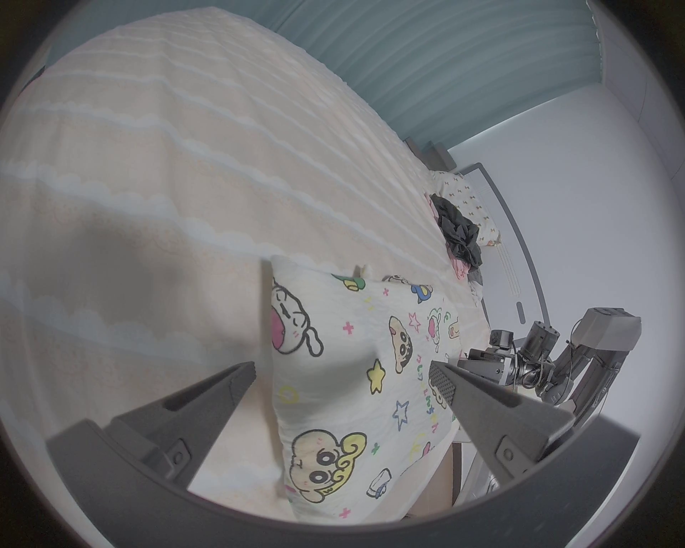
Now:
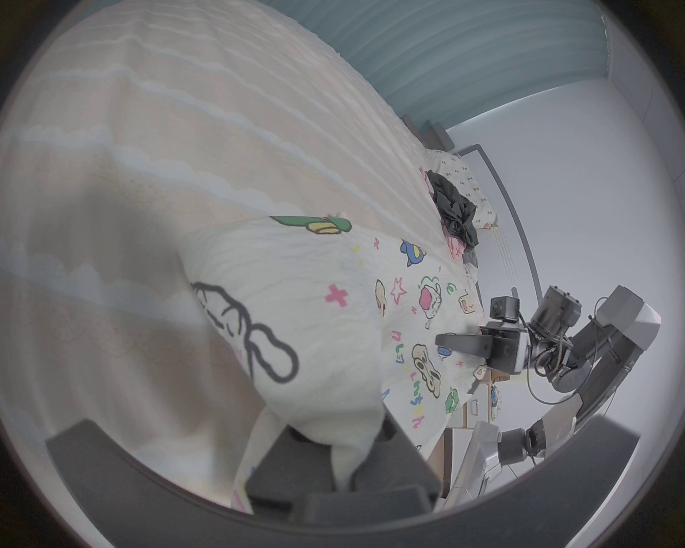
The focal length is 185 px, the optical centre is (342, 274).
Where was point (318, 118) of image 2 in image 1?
[339, 168]
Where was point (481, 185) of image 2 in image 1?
[484, 202]
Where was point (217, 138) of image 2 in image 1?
[266, 206]
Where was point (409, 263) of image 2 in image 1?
[419, 301]
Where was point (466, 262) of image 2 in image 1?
[471, 280]
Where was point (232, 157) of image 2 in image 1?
[281, 224]
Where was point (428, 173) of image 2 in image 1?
[432, 198]
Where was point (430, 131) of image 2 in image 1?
[432, 152]
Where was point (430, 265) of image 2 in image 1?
[436, 299]
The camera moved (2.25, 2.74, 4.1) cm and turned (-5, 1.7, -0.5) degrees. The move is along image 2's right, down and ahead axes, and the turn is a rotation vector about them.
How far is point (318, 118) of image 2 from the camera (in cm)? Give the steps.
Match in image 1: (339, 168)
Lens distortion: too large to triangulate
Estimated depth ~ 20.9 cm
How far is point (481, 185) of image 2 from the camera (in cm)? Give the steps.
Match in image 1: (484, 202)
Lens distortion: too large to triangulate
Estimated depth ~ 113.0 cm
